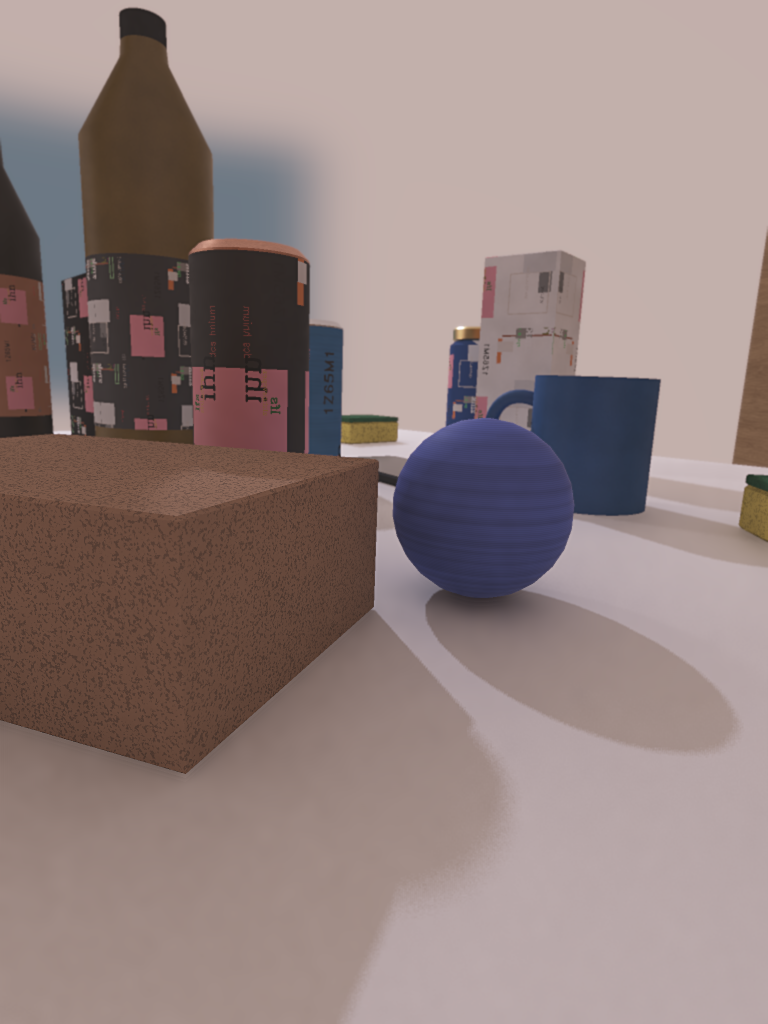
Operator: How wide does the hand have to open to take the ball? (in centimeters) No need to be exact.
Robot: 6 cm
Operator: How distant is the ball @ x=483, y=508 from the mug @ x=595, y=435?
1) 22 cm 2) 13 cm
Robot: 1
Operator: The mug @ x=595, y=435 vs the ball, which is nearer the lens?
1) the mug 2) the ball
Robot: 2
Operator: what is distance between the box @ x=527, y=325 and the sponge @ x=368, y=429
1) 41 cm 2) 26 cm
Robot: 2
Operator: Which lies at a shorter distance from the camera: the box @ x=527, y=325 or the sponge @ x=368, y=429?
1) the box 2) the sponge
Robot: 1
